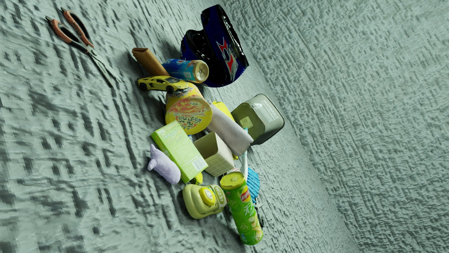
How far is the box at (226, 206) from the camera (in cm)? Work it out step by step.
Endpoints: (236, 167), (225, 208)
True size ≈ 13.3 cm
Size in the image = sqrt((236 - 225)^2 + (208 - 167)^2) = 42 px
Focal length ≈ 320 px
Depth = focal length * true size / size in the image = 320 * 13.3 / 42 = 101.3 cm
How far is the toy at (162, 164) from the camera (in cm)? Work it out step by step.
Endpoints: (151, 144), (176, 184)
True size ≈ 11.4 cm
Size in the image = sqrt((176 - 151)^2 + (184 - 144)^2) = 47 px
Depth = focal length * true size / size in the image = 320 * 11.4 / 47 = 77.6 cm
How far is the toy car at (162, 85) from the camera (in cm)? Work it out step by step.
Endpoints: (137, 82), (188, 86)
True size ≈ 14.5 cm
Size in the image = sqrt((188 - 137)^2 + (86 - 82)^2) = 51 px
Depth = focal length * true size / size in the image = 320 * 14.5 / 51 = 91.0 cm
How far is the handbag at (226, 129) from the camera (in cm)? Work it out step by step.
Endpoints: (210, 104), (252, 142)
True size ≈ 19.1 cm
Size in the image = sqrt((252 - 210)^2 + (142 - 104)^2) = 57 px
Depth = focal length * true size / size in the image = 320 * 19.1 / 57 = 107.2 cm
